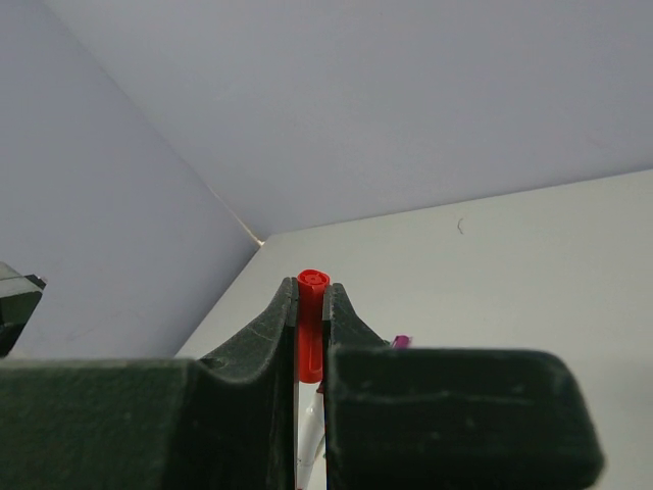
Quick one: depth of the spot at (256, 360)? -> I'd estimate 7.7 centimetres.
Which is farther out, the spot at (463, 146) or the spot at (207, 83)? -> the spot at (207, 83)
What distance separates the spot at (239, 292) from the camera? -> Roughly 78.6 centimetres from the viewpoint.
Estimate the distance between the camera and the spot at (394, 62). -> Estimated at 49.4 centimetres.
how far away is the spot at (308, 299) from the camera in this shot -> Close to 14.5 centimetres.
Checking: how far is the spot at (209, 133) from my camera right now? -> Estimated at 75.0 centimetres.
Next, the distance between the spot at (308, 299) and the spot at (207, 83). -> approx 61.9 centimetres
